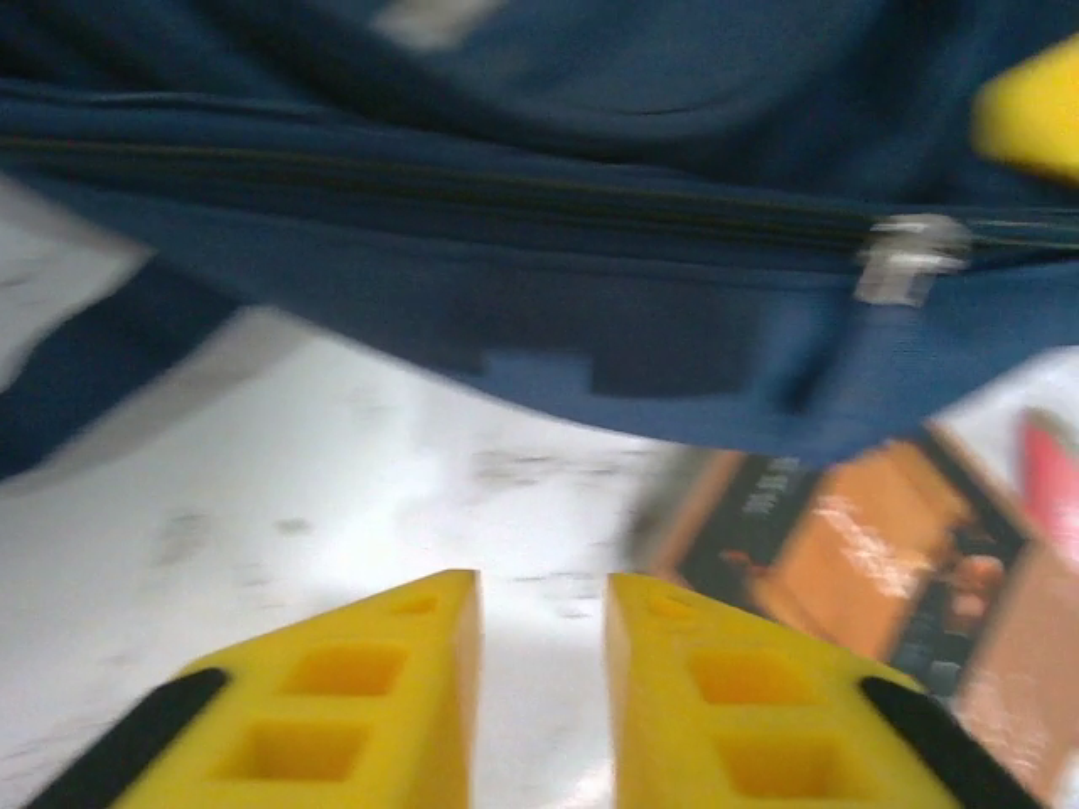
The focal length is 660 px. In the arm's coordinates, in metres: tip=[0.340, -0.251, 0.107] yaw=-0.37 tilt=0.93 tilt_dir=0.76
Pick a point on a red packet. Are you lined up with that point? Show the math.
Red packet: pixel (1051, 447)
Spot straight below the gripper: (369, 601)
Gap right in the picture ≈ 0.360 m
Gap up in the picture ≈ 0.082 m
Picture right, in the arm's axes = (cos(yaw), sin(yaw)) = (cos(-0.37), sin(-0.37)) = (0.932, -0.362)
Picture up, in the arm's axes = (-sin(yaw), cos(yaw)) = (0.362, 0.932)
Move = gap right × picture right + gap up × picture up = 0.360 × (0.932, -0.362) + 0.082 × (0.362, 0.932) = (0.365, -0.054) m
New position = tip + move = (0.340, -0.251) + (0.365, -0.054) = (0.705, -0.305) m
Length of the move = √(0.365² + (-0.054)²) = 0.369 m
Lined up (within 0.02 m)? 0.369 ≥ 0.02, so no
